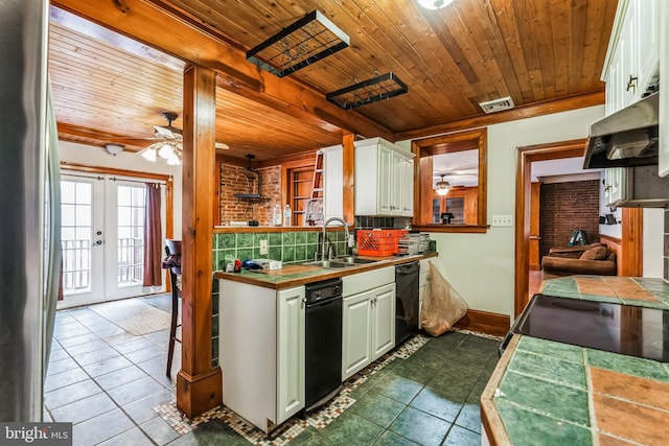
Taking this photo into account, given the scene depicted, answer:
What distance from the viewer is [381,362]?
8.54ft

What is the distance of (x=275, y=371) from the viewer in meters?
1.70

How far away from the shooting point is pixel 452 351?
9.29ft

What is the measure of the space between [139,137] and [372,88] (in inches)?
145

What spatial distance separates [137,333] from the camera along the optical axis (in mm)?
3305

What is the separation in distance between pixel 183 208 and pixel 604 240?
850cm

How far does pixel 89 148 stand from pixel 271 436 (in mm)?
4808

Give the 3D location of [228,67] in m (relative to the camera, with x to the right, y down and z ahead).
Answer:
(-0.72, -1.06, 2.08)

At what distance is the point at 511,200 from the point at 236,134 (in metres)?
3.57

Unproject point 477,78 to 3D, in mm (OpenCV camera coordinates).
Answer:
(1216, -1230, 2604)

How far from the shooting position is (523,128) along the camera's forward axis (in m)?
3.22

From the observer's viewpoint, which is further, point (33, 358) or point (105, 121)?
point (105, 121)

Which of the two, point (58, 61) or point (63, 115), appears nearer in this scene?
point (58, 61)

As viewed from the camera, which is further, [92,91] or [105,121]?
[105,121]

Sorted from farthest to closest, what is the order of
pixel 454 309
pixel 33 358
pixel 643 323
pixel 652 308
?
1. pixel 454 309
2. pixel 652 308
3. pixel 643 323
4. pixel 33 358

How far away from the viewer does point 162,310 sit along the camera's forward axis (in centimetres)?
417

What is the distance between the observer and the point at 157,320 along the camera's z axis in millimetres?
3768

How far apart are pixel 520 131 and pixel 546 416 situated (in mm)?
3381

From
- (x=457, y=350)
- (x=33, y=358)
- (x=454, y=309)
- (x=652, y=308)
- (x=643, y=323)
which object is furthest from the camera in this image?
(x=454, y=309)

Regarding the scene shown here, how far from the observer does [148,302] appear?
4617 mm

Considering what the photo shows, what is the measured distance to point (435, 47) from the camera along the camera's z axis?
7.01 feet

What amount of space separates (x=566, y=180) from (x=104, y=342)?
1022cm

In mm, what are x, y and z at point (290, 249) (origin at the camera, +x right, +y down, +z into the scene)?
(-386, 227, 2650)
